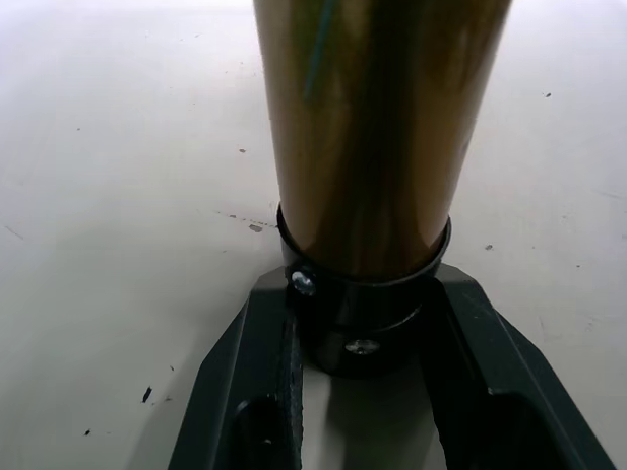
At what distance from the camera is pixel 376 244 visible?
0.209ft

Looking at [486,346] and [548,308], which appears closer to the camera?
[486,346]

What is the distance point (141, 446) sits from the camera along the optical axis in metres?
0.083

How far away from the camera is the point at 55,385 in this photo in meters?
0.091

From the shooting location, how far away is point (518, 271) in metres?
0.108

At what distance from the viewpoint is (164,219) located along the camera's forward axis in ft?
0.398

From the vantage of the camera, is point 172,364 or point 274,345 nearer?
point 274,345

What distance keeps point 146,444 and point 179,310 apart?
3.1 centimetres

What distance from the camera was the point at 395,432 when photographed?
8.3cm

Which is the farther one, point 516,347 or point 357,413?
point 357,413

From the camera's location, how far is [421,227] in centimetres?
6.4

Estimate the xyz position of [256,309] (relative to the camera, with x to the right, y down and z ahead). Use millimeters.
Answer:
(-10, 13, 71)

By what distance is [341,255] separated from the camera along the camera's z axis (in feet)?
0.214

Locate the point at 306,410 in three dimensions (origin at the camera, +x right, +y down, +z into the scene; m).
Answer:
(-0.002, 0.038, 0.087)

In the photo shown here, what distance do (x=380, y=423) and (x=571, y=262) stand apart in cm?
6.9

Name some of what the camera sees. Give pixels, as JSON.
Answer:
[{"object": "amber barrel", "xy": [367, 132]}]

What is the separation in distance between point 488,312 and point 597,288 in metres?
0.056
